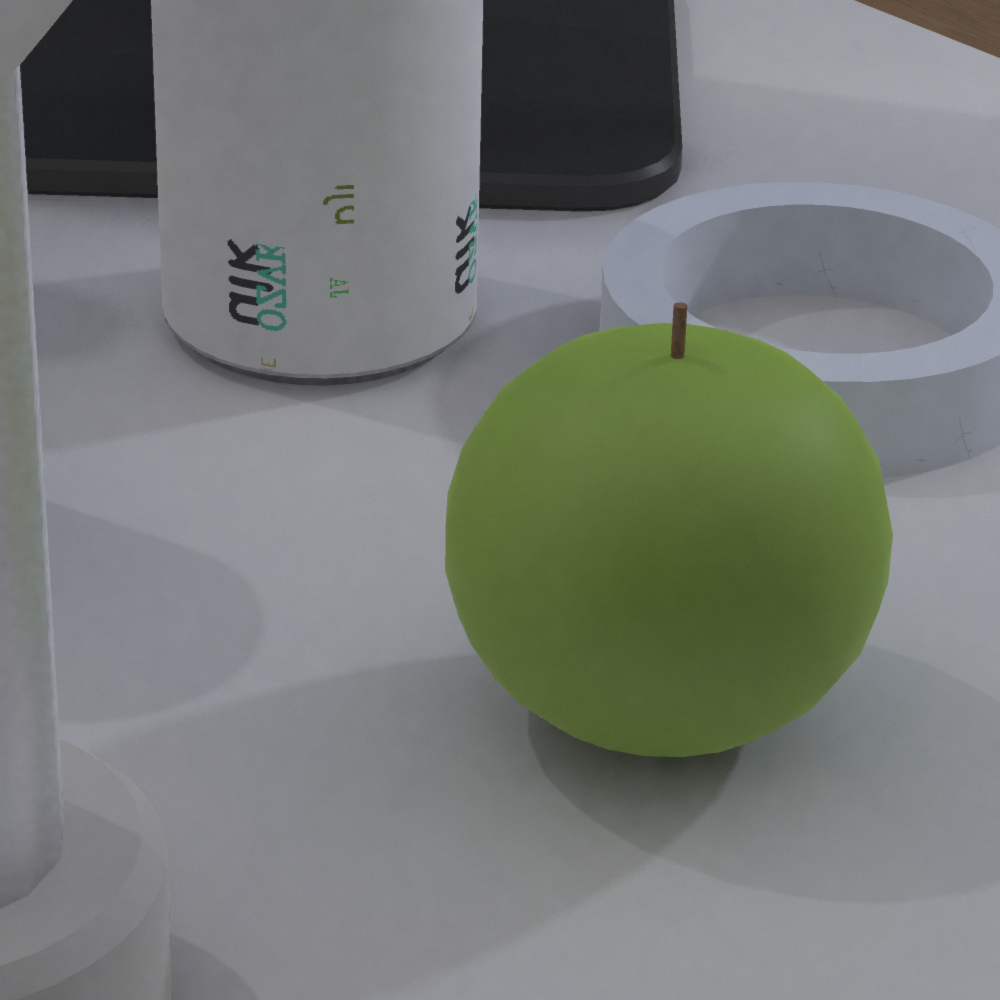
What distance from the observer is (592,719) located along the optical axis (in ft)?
1.855

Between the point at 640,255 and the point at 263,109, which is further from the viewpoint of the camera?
the point at 640,255

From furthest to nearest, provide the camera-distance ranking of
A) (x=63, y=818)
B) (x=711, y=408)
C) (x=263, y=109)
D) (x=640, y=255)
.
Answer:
1. (x=640, y=255)
2. (x=263, y=109)
3. (x=711, y=408)
4. (x=63, y=818)

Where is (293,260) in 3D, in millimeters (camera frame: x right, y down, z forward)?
(-46, -53, 695)

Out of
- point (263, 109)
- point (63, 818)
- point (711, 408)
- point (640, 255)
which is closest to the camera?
point (63, 818)

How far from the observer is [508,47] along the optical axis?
2.837 ft

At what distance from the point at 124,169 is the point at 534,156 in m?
0.104

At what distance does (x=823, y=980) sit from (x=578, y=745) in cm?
7.9

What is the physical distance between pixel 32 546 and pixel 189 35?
0.235m

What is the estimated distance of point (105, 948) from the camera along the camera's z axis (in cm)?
49.0

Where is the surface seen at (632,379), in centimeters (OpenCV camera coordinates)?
(2.4, -2.2, 56.2)

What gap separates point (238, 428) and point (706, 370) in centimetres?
16.5

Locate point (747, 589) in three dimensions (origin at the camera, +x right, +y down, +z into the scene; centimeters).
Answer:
(4.3, 1.6, 54.8)

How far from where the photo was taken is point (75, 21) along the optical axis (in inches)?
34.41

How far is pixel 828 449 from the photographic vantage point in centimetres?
56.1

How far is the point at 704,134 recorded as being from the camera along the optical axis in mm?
841

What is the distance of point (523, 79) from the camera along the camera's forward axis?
84.6 centimetres

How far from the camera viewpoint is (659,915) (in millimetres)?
551

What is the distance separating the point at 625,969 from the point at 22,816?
4.43 inches

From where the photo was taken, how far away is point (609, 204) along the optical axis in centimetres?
79.6

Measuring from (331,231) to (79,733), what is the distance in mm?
148

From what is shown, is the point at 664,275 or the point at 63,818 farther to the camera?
the point at 664,275

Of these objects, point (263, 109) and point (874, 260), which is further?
point (874, 260)
